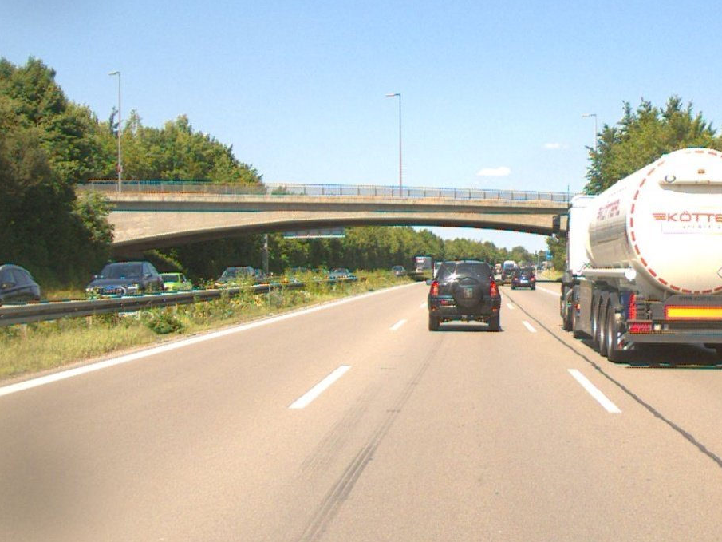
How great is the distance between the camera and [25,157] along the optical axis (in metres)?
81.5

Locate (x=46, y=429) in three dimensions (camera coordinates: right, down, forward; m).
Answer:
(-2.88, 1.39, 12.24)

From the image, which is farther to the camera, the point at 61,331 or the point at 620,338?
the point at 61,331

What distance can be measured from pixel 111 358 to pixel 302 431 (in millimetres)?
9776

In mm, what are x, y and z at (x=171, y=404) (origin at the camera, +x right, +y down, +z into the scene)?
(-2058, 1389, 14430)

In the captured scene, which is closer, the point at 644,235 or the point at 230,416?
the point at 230,416

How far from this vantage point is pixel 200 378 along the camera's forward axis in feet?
57.7

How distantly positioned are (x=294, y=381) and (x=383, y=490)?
8.33 m

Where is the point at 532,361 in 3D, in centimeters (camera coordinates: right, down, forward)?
(280, 142, 2090)

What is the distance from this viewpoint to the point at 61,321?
24.4 meters

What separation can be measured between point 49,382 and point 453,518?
10.3 metres

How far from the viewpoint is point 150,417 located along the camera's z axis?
43.4 ft

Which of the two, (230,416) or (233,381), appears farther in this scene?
(233,381)

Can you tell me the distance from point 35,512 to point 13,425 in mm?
4487

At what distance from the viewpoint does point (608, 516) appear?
7.84 metres

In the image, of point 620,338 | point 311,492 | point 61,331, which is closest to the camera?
point 311,492

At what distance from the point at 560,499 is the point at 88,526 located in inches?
117

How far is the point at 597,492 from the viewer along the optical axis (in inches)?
342

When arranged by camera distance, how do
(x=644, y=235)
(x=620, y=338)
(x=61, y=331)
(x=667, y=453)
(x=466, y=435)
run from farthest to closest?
(x=61, y=331), (x=620, y=338), (x=644, y=235), (x=466, y=435), (x=667, y=453)

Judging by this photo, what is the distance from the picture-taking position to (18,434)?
473 inches

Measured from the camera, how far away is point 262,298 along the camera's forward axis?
4498 cm

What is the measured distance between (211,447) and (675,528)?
4.78m

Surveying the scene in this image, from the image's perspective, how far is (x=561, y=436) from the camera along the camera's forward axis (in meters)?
11.6
